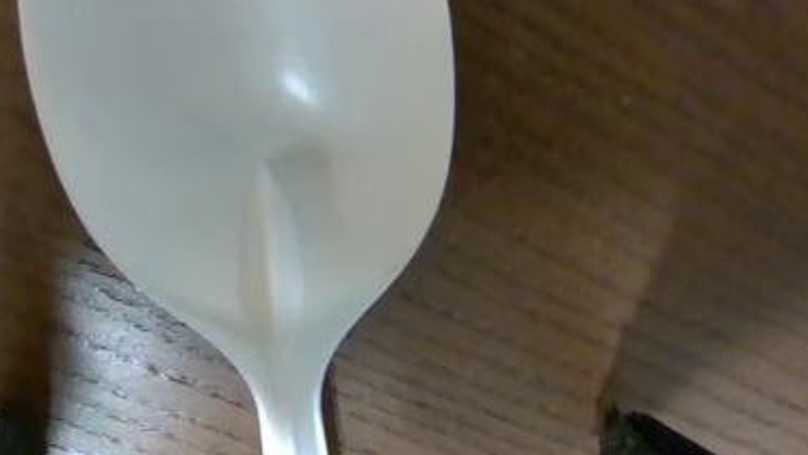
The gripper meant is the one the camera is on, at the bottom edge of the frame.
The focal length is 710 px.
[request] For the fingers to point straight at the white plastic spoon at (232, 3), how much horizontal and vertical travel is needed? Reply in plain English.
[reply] About 0.2 inches left and 2.4 inches up.
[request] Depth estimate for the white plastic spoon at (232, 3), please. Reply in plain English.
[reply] Approximately 2.5 inches.
